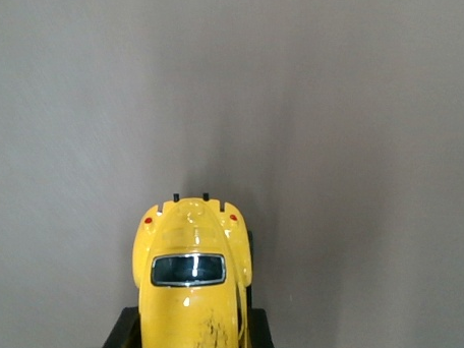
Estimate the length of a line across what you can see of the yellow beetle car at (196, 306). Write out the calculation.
True span ≈ 4.1 cm
Opposite edges: (139, 308), (248, 306)
Span in pixels = sqrt((248 - 139)^2 + (308 - 306)^2) = 109 px
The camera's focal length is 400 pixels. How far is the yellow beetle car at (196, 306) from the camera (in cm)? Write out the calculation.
Distance = focal length * true span / span in pixels = 400 * 4.1 / 109 = 15.0 cm
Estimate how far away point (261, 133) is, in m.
0.215
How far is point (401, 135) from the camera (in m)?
0.224
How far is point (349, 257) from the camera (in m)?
0.225
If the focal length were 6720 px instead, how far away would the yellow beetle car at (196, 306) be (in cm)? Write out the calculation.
Distance = focal length * true span / span in pixels = 6720 * 4.1 / 109 = 252.8 cm
